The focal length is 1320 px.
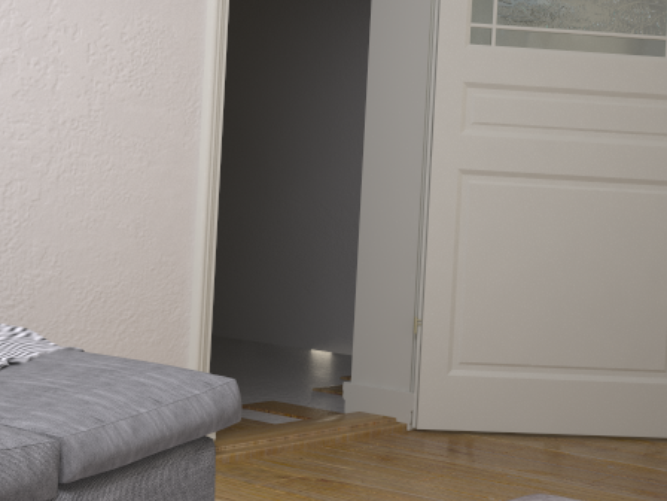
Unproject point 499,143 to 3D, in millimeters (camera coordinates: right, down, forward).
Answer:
(604, -390, 4834)

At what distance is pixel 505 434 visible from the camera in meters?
4.93

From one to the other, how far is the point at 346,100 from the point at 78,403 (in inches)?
209

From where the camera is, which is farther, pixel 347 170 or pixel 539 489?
pixel 347 170

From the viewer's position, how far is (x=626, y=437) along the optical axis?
502 cm

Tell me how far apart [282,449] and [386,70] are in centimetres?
152

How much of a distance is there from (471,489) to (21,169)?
5.27ft

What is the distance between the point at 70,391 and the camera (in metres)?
2.25

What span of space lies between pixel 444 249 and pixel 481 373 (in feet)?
1.56

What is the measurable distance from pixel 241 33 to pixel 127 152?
427 cm

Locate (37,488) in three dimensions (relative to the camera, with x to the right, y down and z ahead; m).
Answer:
(-0.45, 0.36, 1.99)

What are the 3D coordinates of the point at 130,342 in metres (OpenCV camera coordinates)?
(-0.58, 0.26, 3.74)

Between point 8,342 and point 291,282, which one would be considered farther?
point 291,282

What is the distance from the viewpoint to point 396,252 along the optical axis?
492 cm

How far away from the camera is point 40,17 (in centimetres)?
340

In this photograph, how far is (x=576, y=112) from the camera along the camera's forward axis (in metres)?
4.88

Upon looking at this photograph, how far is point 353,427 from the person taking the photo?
185 inches

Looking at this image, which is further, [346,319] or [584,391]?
[346,319]

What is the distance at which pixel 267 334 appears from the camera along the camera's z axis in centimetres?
769

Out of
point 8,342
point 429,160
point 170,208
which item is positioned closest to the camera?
point 8,342

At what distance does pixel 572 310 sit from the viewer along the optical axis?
4905 mm

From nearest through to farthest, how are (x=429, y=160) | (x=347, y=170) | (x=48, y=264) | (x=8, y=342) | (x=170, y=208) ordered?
(x=8, y=342), (x=48, y=264), (x=170, y=208), (x=429, y=160), (x=347, y=170)

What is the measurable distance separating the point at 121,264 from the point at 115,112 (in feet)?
1.40
